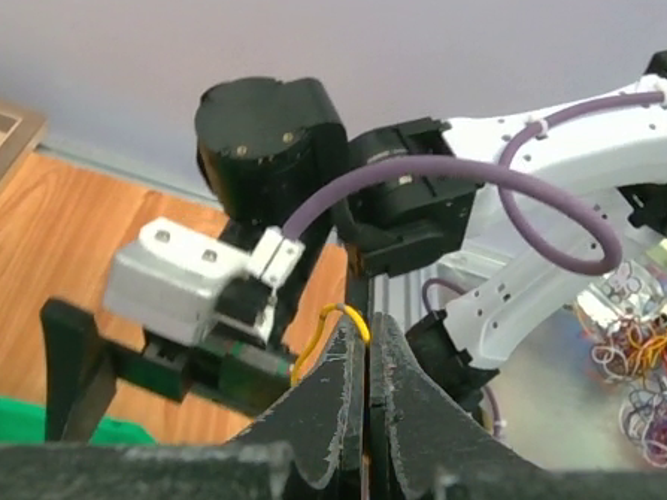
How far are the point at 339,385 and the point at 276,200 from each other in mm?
224

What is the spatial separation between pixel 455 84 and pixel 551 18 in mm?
130

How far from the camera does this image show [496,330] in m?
0.567

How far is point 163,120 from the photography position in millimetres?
831

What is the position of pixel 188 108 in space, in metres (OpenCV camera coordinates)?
(-0.179, -0.177, 0.815)

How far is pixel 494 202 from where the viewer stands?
38.7cm

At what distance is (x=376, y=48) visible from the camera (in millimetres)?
743

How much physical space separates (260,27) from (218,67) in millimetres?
74

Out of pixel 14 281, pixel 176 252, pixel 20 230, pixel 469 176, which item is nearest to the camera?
pixel 176 252

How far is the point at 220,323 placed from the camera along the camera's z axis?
26.0 cm

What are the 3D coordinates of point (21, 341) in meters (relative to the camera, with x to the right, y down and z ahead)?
(-0.287, 0.084, 0.611)

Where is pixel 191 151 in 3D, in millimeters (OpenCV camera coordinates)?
(-184, -129, 856)

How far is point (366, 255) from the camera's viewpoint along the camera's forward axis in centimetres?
35.9

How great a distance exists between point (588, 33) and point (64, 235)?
619mm

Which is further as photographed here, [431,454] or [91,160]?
[91,160]

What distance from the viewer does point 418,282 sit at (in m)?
0.850

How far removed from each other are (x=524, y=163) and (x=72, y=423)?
11.19 inches

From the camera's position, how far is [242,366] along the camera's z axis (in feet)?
0.954

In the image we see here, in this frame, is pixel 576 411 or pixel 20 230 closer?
pixel 20 230

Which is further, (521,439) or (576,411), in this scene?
(576,411)

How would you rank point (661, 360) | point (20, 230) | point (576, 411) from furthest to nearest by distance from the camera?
point (661, 360)
point (576, 411)
point (20, 230)

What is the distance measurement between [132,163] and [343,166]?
59.5cm

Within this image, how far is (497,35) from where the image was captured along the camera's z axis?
719mm
